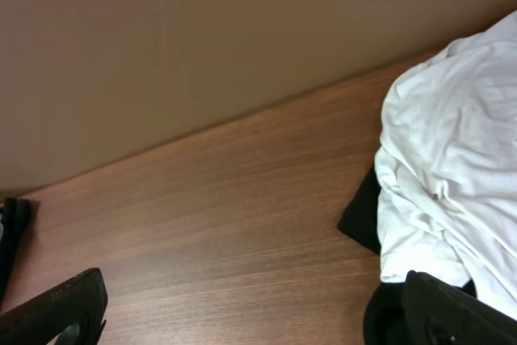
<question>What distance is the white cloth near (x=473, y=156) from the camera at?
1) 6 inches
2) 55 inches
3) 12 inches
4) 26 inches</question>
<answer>3</answer>
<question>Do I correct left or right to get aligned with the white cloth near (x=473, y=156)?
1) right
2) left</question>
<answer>1</answer>
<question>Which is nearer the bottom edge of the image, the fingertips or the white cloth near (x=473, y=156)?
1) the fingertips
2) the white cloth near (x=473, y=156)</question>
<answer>1</answer>
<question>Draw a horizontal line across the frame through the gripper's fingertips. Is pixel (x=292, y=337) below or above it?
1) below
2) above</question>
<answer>1</answer>
